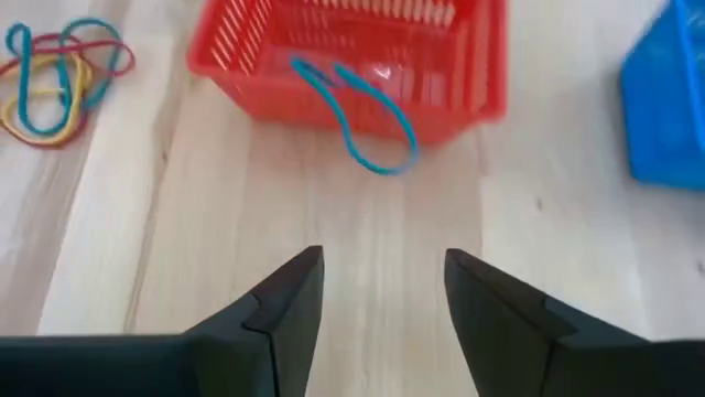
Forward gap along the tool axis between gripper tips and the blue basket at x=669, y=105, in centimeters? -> Roughly 11.1 centimeters
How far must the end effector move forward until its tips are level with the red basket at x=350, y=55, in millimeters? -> Roughly 154 millimeters
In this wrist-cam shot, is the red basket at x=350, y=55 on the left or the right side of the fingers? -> Left
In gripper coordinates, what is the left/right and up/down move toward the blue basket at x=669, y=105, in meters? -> 0.168 meters right, 0.036 meters up
